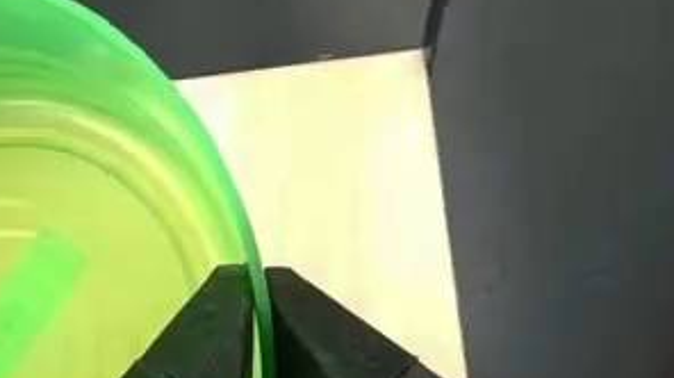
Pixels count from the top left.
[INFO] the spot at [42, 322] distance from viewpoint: 13.5 cm.
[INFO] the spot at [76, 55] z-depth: 12.0 cm.
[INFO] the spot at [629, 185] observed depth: 30.8 cm.
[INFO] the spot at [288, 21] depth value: 32.3 cm.
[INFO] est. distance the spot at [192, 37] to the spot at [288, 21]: 4.3 cm.
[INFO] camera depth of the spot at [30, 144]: 13.4 cm.
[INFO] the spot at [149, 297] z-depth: 13.4 cm.
